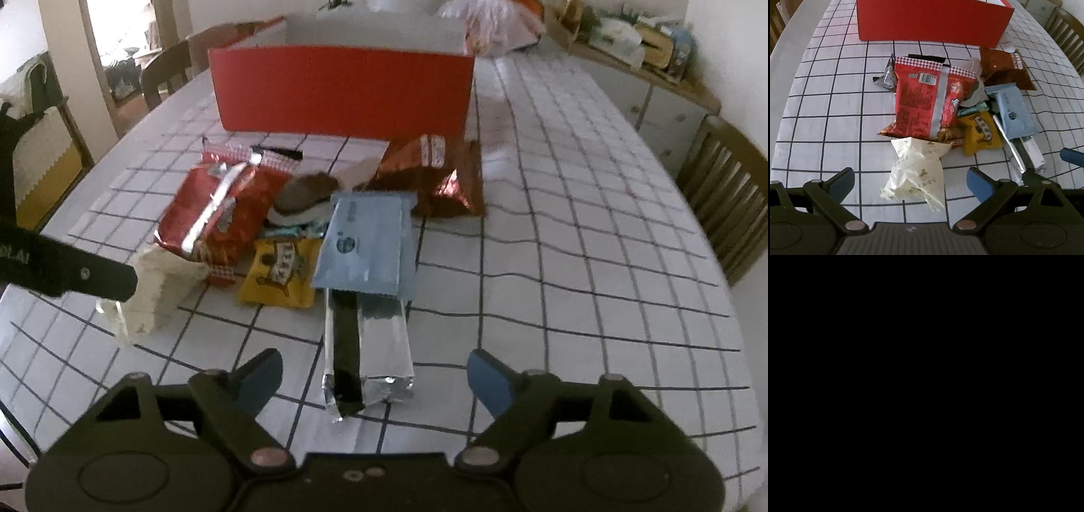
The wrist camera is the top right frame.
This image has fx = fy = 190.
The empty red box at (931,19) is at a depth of 28 centimeters.
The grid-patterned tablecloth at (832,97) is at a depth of 24 centimeters.
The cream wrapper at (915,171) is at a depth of 17 centimeters.
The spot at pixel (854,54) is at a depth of 28 centimeters.
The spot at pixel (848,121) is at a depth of 23 centimeters.
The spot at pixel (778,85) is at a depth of 23 centimeters.
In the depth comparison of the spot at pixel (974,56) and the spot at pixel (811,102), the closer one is the spot at pixel (811,102).
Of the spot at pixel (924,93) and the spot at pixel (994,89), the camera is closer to the spot at pixel (924,93).
